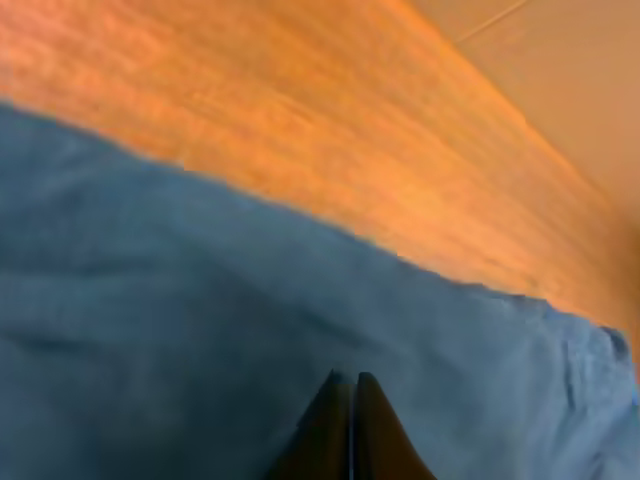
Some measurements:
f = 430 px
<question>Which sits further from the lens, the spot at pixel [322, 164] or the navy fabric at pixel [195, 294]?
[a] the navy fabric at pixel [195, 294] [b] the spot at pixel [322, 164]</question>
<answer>b</answer>
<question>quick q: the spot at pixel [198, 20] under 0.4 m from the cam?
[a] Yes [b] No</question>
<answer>a</answer>
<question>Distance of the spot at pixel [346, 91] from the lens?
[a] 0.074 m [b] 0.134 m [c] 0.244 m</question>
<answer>c</answer>
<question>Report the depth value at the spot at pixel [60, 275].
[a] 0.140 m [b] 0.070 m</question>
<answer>a</answer>
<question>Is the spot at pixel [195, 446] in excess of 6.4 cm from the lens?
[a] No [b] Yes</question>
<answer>b</answer>
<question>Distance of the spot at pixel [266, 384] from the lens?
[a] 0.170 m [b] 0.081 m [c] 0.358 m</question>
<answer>a</answer>
